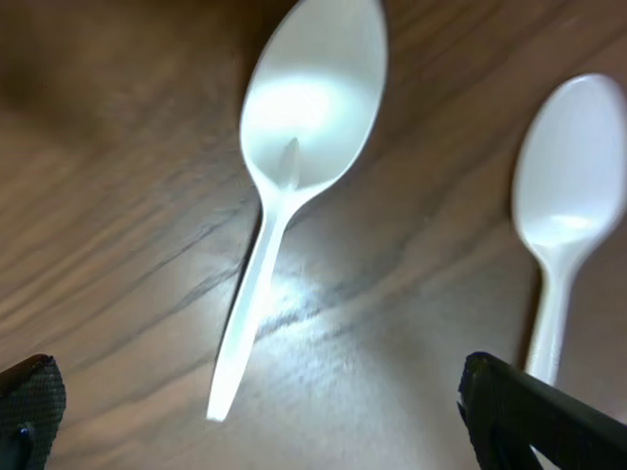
In the wrist camera image, does the gripper need to move up or down to point straight at the spoon at (x=575, y=171)? Reply in plain English.
In this camera frame, the fingers aim at the spoon at (x=575, y=171) once they move up.

In the photo, does the spoon at (x=575, y=171) appear to the left of the hand? (Y/N)
N.

How far off is the spoon at (x=575, y=171) from whoever took this picture? (Unit: centimetres) Reply in plain English.
In camera coordinates, the spoon at (x=575, y=171) has a depth of 13.8 cm.

